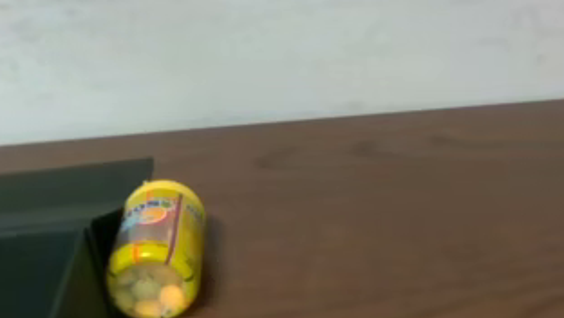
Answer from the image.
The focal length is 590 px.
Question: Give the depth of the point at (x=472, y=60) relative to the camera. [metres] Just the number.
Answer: 0.596

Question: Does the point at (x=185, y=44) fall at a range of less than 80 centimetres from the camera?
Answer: yep

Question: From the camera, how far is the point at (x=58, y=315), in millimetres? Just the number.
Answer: 247

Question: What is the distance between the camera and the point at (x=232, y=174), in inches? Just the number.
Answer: 20.6

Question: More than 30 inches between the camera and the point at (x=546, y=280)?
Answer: nope

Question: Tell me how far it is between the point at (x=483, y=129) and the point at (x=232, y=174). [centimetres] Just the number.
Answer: 24.1

